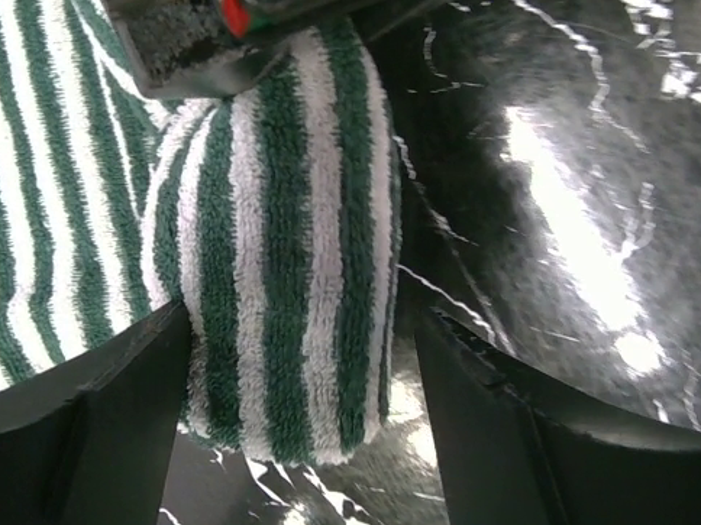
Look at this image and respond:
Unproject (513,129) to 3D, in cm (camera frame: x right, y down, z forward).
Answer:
(4.9, -4.0, 17.2)

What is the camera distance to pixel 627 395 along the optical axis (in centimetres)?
18.5

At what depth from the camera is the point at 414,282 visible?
188 millimetres

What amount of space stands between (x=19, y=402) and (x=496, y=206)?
142mm

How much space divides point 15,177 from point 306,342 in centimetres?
12.4

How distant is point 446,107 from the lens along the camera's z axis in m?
0.174

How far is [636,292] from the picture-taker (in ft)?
0.581

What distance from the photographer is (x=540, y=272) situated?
181 millimetres

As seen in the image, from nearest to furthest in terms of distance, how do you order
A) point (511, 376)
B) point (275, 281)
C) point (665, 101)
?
point (511, 376) → point (275, 281) → point (665, 101)

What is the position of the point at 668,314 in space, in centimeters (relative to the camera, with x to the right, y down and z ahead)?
(9.6, 1.6, 17.7)

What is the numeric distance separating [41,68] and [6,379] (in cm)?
10.2

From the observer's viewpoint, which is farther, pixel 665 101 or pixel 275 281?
pixel 665 101

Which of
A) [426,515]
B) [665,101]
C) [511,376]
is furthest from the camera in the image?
[426,515]

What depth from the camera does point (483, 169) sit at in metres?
0.176

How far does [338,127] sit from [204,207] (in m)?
0.035

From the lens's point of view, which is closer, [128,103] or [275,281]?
[275,281]

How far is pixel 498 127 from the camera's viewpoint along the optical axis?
173 mm

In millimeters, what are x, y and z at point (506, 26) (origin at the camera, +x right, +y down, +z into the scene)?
(45, -69, 166)

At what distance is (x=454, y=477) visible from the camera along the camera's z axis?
0.118 m

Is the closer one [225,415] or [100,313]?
[225,415]

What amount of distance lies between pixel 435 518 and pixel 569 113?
145 mm

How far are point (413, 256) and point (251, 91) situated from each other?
0.089 meters

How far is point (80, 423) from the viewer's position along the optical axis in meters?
0.077
